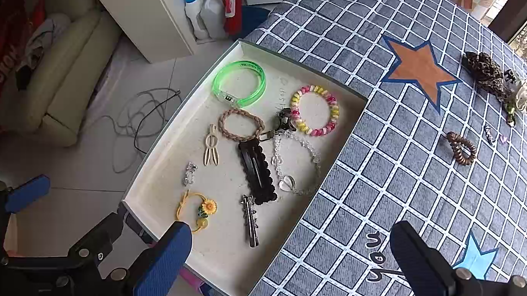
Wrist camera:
Check the length of the black hair clip located at <252, 157>. Answer in cm. Leave out the unit.
7.9
Find the true width of the black hair clip located at <252, 157>. Answer in cm. Leave out the unit.
2.9
At what distance from the camera does the blue checked cloth appear? Answer in cm. Leave out the unit.
29.0
What's the camera depth reading for the black hair clip located at <252, 157>? Answer in cm. Leave out the unit.
29.1
What's the camera's distance to the shallow white tray? Answer in cm. Leave out the unit.
26.6
